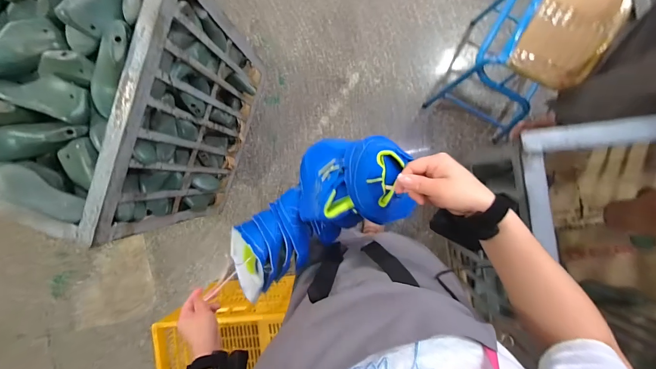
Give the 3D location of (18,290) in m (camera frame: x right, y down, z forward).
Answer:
(-1.644, 0.566, 1.585)

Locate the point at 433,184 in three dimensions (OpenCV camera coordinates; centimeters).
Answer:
(13.1, 0.0, 36.9)

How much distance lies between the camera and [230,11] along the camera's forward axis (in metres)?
1.359

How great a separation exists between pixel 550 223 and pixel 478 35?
1.035 metres

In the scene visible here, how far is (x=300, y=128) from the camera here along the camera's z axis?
1378mm

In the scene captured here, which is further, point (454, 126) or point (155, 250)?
point (155, 250)

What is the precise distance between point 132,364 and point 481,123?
2134 mm

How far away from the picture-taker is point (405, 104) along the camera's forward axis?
4.331ft

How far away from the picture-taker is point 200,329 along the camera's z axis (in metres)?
0.527

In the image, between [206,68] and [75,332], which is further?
[75,332]

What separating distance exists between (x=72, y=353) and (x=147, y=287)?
0.572 m

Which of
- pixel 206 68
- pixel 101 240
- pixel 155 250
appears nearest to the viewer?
pixel 101 240

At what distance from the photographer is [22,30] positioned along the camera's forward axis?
1.903 feet

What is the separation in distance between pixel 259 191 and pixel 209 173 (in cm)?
40.2

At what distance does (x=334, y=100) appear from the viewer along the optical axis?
1.354m

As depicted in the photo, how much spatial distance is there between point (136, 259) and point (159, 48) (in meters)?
1.349

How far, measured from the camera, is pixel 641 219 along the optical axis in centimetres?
65.0

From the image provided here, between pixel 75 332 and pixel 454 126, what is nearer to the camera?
pixel 454 126

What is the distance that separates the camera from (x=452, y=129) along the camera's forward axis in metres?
1.304

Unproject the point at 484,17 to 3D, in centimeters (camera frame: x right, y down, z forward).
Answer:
(65.6, -69.8, 124.7)

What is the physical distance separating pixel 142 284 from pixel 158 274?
10.6 cm

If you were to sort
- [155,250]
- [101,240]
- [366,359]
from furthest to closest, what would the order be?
[155,250] → [101,240] → [366,359]

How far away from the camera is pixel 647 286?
108.3cm
